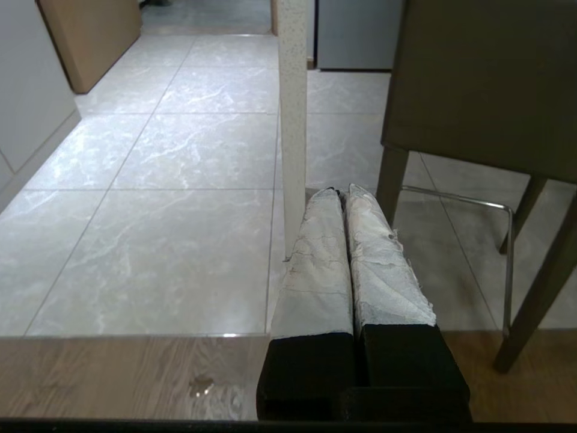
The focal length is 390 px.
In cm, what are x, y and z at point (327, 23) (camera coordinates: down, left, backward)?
(-102.1, -20.8, -206.4)

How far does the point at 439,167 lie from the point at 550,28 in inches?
42.38

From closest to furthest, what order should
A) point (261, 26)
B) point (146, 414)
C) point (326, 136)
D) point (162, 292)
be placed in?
point (146, 414) < point (162, 292) < point (326, 136) < point (261, 26)

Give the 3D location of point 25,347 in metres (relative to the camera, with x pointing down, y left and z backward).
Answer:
(0.318, 0.638, -0.966)

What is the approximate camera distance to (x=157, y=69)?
227.9 centimetres

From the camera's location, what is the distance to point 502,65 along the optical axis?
20.16 inches

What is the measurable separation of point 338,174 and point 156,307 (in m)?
0.806

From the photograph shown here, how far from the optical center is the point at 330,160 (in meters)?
1.553

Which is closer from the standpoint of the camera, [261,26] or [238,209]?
[238,209]

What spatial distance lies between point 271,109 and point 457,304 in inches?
49.28

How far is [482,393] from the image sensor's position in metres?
0.857

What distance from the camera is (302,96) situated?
0.579 m

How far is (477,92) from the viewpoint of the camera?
1.784 feet

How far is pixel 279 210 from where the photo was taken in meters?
1.331

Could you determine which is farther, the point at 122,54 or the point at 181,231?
the point at 122,54

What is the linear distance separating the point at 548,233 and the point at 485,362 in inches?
22.69

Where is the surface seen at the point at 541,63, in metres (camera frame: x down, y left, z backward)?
(-0.200, -0.329, -0.494)

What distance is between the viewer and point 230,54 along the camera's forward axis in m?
2.450

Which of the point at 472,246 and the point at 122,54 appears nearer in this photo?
the point at 472,246

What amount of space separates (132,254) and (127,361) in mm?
353

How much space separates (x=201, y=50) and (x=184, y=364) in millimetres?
2139

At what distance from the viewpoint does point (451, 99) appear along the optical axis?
0.562 m

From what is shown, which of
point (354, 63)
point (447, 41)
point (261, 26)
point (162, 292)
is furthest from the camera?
point (261, 26)
